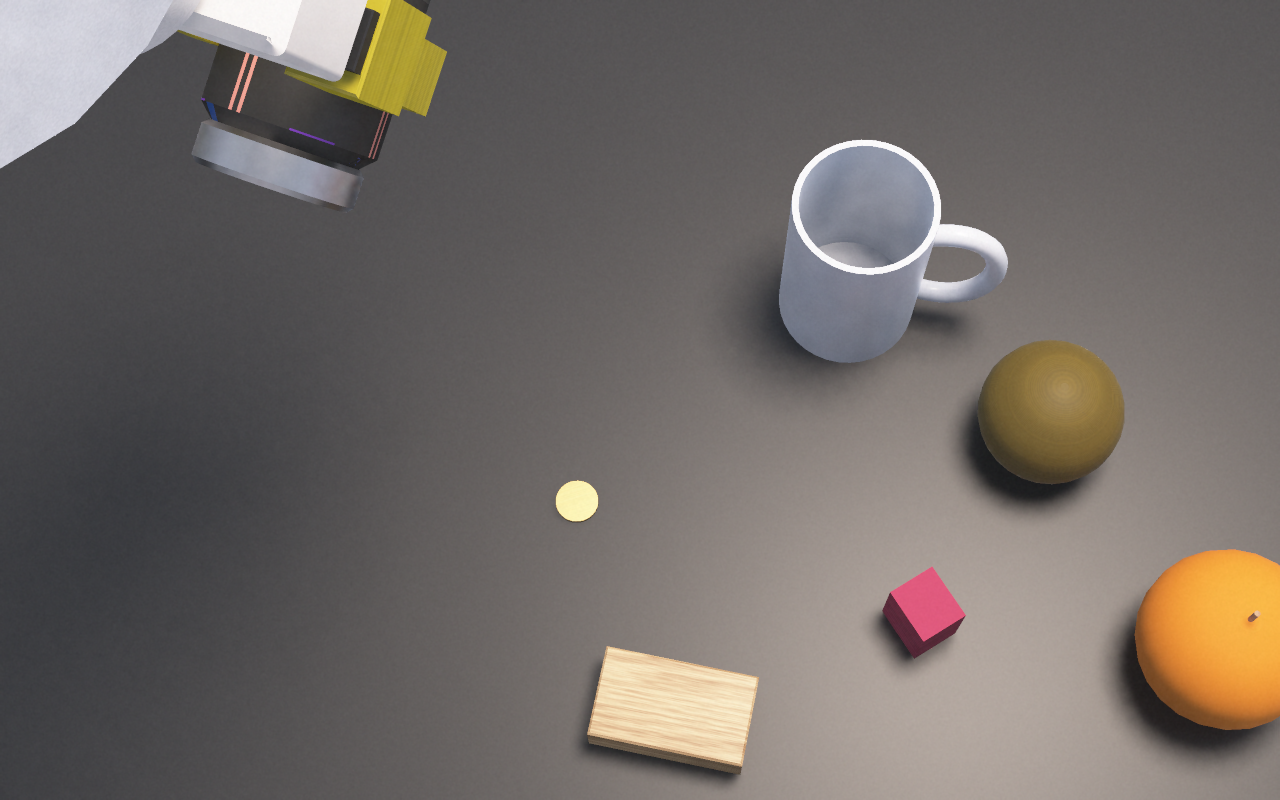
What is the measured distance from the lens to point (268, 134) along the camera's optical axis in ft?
2.015

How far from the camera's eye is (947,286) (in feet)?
3.002

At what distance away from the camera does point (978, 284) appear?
899 mm

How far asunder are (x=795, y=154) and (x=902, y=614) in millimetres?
251

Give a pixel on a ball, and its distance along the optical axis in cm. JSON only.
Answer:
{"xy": [1051, 412], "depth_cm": 85.6}

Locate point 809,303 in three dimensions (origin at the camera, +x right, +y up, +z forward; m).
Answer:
(0.078, 0.045, 0.888)

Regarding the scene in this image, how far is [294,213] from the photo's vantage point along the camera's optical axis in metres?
0.967

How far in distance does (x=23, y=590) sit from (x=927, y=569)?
16.55 inches

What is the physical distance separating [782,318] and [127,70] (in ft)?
1.196

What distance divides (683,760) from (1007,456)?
0.202 metres

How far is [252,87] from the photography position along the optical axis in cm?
61.1

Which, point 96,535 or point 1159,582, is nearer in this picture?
point 1159,582

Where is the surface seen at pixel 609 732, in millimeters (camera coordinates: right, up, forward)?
(-14, -147, 850)

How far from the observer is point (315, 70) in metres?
0.513

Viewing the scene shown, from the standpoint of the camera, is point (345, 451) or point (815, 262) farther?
point (345, 451)

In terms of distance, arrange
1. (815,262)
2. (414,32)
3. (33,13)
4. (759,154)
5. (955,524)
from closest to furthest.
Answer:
1. (33,13)
2. (414,32)
3. (815,262)
4. (955,524)
5. (759,154)

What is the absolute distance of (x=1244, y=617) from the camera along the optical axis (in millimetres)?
814

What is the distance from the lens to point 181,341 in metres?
0.943
